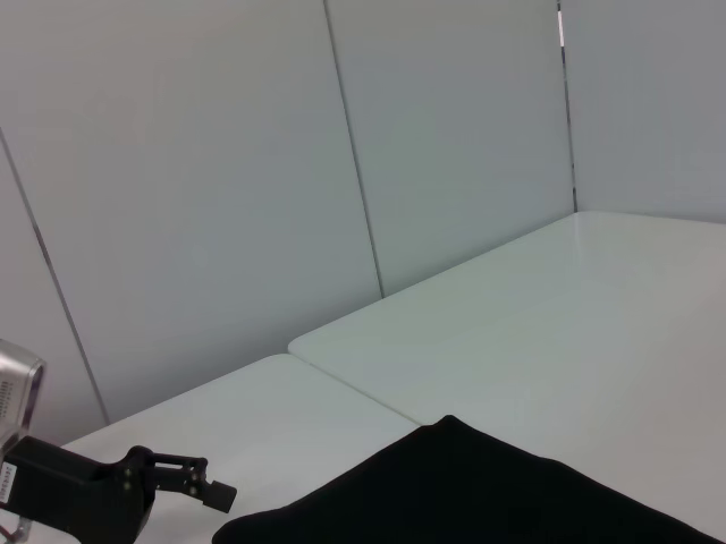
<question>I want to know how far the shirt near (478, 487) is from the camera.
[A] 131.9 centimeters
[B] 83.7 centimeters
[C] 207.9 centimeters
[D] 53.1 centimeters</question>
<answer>[D]</answer>
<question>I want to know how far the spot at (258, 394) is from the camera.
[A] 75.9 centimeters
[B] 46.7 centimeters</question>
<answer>[A]</answer>
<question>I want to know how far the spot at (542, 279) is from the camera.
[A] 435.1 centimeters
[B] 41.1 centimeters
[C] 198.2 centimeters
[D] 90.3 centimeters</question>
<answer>[D]</answer>
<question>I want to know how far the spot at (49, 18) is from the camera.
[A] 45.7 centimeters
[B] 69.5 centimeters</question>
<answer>[B]</answer>
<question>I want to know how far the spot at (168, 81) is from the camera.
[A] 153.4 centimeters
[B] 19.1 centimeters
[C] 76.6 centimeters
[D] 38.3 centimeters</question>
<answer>[C]</answer>
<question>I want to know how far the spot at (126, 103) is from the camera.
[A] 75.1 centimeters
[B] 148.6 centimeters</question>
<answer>[A]</answer>
